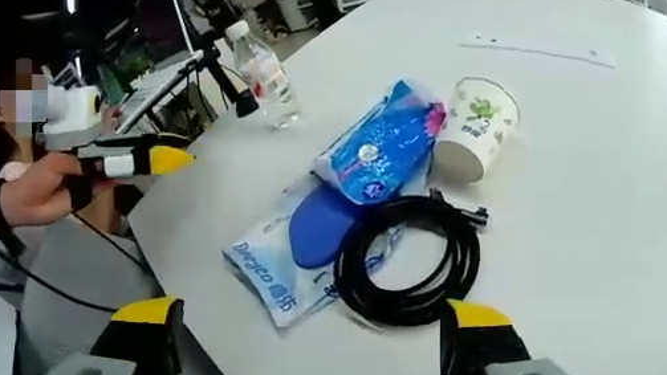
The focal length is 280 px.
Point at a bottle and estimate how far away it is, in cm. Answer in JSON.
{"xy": [257, 62], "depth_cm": 36.6}
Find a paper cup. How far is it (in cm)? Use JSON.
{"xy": [484, 114], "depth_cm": 20.0}
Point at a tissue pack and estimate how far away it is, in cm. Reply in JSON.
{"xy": [381, 151], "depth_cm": 26.1}
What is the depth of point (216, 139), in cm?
53.3
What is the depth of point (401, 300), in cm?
17.4
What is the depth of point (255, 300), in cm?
24.1
